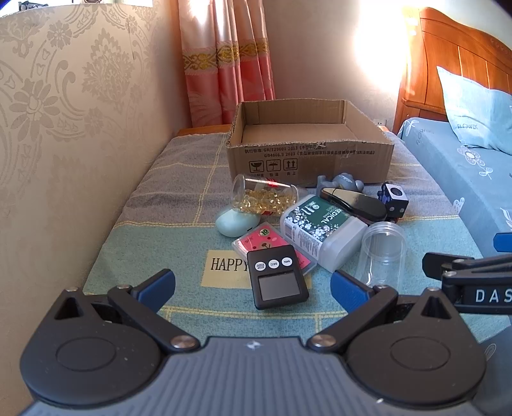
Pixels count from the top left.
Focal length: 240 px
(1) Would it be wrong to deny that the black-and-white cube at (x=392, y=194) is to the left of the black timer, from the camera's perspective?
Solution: no
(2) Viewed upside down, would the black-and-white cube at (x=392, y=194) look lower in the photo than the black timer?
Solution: yes
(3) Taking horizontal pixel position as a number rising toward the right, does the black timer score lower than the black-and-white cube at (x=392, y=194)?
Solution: yes
